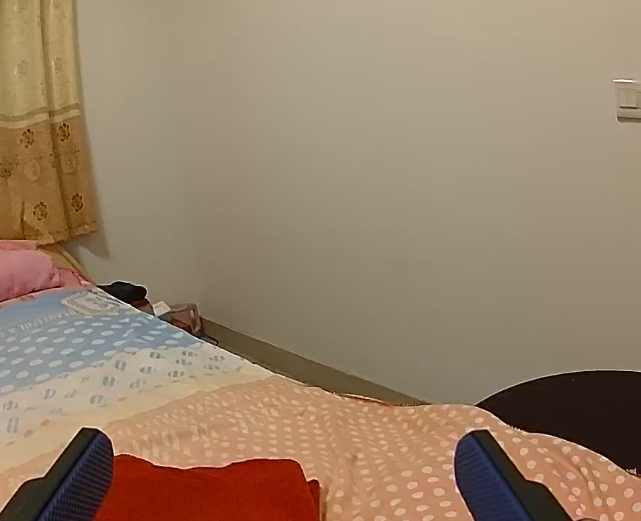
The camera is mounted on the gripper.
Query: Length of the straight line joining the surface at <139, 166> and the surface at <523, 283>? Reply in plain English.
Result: roughly 1.782 metres
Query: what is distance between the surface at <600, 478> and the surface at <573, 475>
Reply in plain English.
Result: That's roughly 0.033 metres.
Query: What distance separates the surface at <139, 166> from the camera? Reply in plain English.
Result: Somewhere near 2.067 metres.
